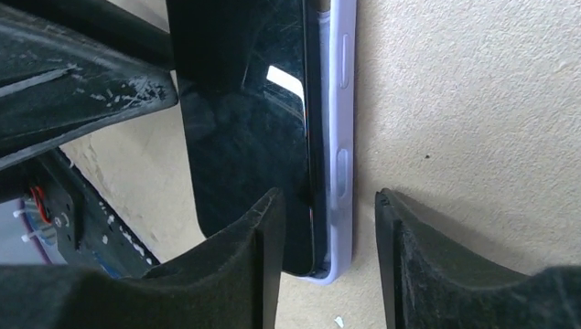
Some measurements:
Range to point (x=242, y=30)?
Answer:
Maybe 0.151 m.
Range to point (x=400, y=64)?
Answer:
Maybe 0.128 m.
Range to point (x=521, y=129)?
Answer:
Maybe 0.108 m.
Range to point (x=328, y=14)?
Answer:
Maybe 0.132 m.
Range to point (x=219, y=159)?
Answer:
Maybe 0.182 m.
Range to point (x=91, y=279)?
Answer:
Maybe 0.037 m.
